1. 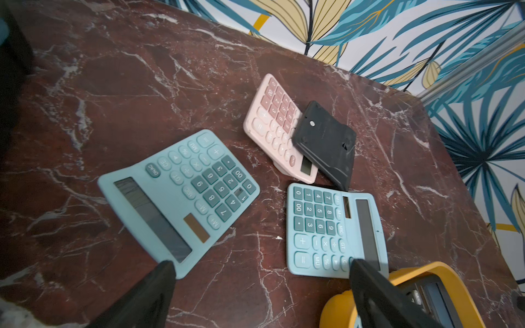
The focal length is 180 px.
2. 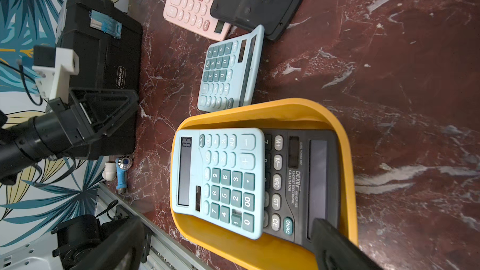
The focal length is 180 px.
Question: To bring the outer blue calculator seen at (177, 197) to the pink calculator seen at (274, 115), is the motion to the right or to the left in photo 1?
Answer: Right.

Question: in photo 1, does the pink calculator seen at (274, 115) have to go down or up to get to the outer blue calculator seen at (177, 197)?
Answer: Down.

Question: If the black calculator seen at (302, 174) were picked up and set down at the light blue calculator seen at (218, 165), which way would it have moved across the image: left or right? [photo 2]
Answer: Left.

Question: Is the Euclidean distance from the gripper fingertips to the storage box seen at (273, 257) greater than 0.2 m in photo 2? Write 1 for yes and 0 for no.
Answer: 0

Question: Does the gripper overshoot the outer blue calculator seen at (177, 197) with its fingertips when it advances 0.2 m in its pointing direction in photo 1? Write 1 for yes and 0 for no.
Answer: 1

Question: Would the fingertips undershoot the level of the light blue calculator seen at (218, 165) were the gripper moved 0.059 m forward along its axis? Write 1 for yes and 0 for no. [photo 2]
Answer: 1

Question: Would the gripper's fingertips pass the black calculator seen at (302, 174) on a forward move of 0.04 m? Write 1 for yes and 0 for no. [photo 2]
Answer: 0

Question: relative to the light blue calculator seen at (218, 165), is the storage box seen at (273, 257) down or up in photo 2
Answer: Down.

